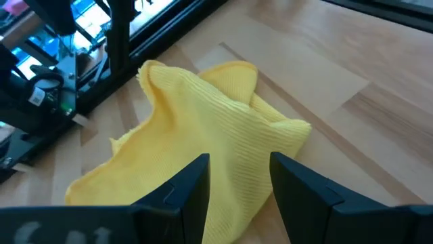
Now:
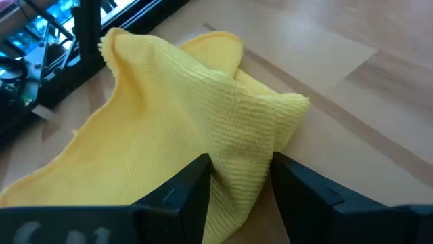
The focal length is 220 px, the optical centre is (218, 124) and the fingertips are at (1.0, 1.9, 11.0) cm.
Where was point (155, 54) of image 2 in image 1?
[185, 84]
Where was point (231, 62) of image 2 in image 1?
[248, 88]
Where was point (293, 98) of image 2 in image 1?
[298, 125]
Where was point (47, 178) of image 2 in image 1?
[97, 182]
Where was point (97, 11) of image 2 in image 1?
[127, 31]
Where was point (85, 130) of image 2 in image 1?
[127, 144]
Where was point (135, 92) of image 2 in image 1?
[167, 114]
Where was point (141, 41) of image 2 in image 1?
[172, 72]
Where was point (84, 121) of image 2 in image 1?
[120, 132]
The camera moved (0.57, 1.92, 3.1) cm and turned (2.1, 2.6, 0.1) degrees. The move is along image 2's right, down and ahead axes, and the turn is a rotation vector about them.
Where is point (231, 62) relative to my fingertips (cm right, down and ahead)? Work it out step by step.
In image 1: (248, 88)
Lens distortion: small
With the camera's turn undone = (248, 88) rotated by (-2.1, -2.6, -0.1) degrees = (238, 96)
Shift in y = 96 - 62 = 34 px
Pixels from centre = 96 - 124 = -28 px
Depth = (focal length · move down - pixels from centre · move ahead) / shift = (220 · 1.92 - (-28) · 3.1) / 34 = (422.4 - (-86.8)) / 34 = 509.2 / 34 = 15.0 cm
Right of the camera = (x - centre x) · depth / focal length = (231 - 218) · 15.0 / 220 = 0.9 cm
Down from the camera = (y - centre y) · depth / focal length = (62 - 124) · 15.0 / 220 = -4.2 cm
Offset = (right, down, depth) - fingertips = (0.9, -4.2, 15.0) - (1.0, 1.9, 11.0) = (-0.1, -6.1, 4.0) cm
Between the fingers? no
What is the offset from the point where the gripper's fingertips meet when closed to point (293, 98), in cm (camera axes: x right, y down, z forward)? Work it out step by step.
In image 1: (298, 125)
Lens distortion: small
With the camera's turn undone = (298, 125) rotated by (-2.1, -2.6, -0.1) degrees = (287, 133)
Shift in y = 133 - 98 = 35 px
Pixels from centre = 133 - 124 = 9 px
Depth = (focal length · move down - pixels from centre · move ahead) / shift = (220 · 1.92 - 9 · 3.1) / 35 = (422.4 - 27.9) / 35 = 394.5 / 35 = 11.3 cm
Right of the camera = (x - centre x) · depth / focal length = (293 - 218) · 11.3 / 220 = 3.9 cm
Down from the camera = (y - centre y) · depth / focal length = (98 - 124) · 11.3 / 220 = -1.3 cm
Offset = (right, down, depth) - fingertips = (3.9, -1.3, 11.3) - (1.0, 1.9, 11.0) = (2.9, -3.2, 0.3) cm
Between the fingers? no
